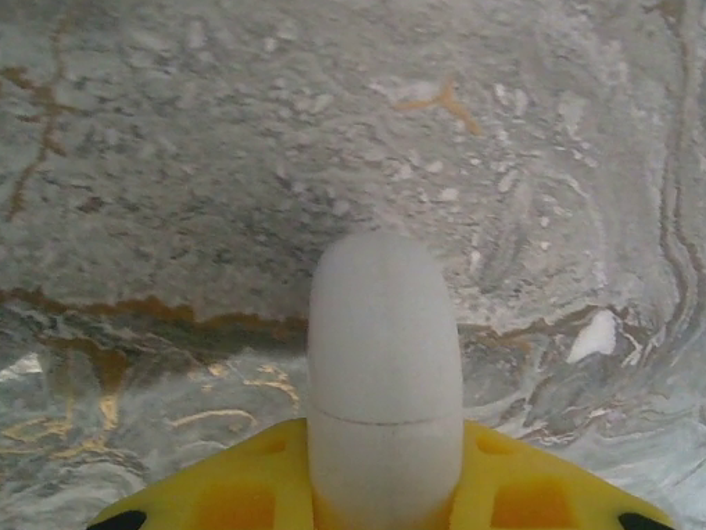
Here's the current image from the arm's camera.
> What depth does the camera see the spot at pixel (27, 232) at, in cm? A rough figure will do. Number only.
8
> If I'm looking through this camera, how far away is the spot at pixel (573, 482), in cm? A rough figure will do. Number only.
7
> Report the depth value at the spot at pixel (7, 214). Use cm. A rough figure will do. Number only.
8
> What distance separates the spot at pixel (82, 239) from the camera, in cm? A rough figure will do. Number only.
8
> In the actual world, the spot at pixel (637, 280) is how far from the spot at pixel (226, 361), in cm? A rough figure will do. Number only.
12
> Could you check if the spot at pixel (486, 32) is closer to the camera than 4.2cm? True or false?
False.
